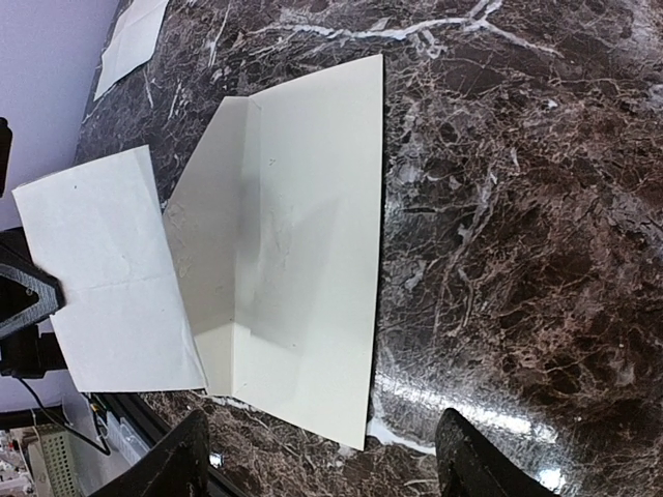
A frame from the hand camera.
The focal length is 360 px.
Q: From this vantage point, how far off is the point at column 615, row 288 in m?
A: The point at column 615, row 288 sits about 0.108m away.
Q: From this vantage point, how far off is the point at column 316, row 427 in m?
A: The point at column 316, row 427 sits about 0.191m away.
Q: From this vantage point, how far off is the point at column 166, row 452 in m?
A: The point at column 166, row 452 sits about 0.068m away.
Q: From this vantage point, how far off is the point at column 243, row 90 in m?
A: The point at column 243, row 90 sits about 0.247m away.
Q: From this vantage point, how far off is the point at column 53, row 347 in m?
A: The point at column 53, row 347 sits about 0.433m away.
Q: From this vantage point, how far off is the point at column 75, row 24 in m?
A: The point at column 75, row 24 sits about 0.521m away.
Q: how far is it the point at column 166, row 452 to the point at column 243, row 90
Measure in m.
A: 0.246m or so.
Q: I'd like the distance from the camera to the point at column 192, row 268. Measure in m.
A: Its depth is about 0.272m.
